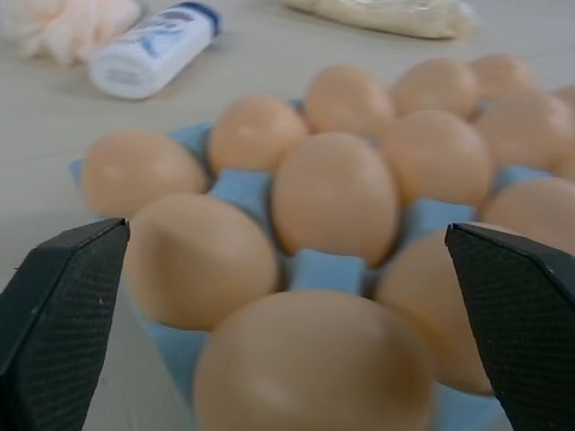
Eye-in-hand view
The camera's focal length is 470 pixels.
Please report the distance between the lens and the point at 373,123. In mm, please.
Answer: approx. 200 mm
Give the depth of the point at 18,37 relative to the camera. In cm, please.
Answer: approx. 30.6 cm
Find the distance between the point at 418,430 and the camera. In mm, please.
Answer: approx. 87 mm
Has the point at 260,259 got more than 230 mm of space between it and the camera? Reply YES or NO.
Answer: NO
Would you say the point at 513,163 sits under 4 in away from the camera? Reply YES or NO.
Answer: NO
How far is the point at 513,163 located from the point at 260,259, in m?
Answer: approx. 0.123 m
